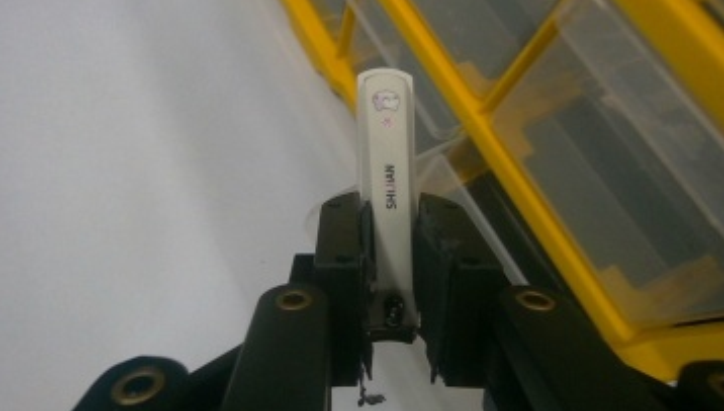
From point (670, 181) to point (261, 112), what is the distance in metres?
0.264

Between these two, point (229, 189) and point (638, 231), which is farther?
point (229, 189)

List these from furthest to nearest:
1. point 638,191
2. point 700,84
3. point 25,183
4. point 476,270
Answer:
point 25,183 → point 638,191 → point 700,84 → point 476,270

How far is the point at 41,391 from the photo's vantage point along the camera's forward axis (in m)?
0.239

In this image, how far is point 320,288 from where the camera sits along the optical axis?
0.247ft

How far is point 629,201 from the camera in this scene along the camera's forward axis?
168 millimetres

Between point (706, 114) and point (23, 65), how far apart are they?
397 mm

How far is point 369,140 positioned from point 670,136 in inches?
4.06

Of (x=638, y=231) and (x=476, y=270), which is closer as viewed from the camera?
(x=476, y=270)

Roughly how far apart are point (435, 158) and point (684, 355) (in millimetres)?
131

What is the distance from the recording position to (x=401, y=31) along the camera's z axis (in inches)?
9.60

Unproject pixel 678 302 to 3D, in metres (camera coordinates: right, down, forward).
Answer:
(0.117, 0.036, 0.165)

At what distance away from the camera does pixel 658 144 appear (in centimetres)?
14.0

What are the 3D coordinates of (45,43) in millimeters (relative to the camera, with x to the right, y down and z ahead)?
(-237, -122, 319)

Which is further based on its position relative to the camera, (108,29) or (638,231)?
(108,29)

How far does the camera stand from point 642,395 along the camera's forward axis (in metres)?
0.052

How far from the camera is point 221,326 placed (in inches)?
10.64

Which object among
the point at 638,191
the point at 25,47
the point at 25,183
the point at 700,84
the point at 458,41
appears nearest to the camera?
the point at 700,84

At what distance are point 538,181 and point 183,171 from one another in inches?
9.02

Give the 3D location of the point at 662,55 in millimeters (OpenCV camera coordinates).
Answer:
(89, -44, 133)

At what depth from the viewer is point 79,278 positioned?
0.868ft

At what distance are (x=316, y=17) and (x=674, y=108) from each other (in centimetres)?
27.6

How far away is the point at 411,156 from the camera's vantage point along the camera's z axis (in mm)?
94
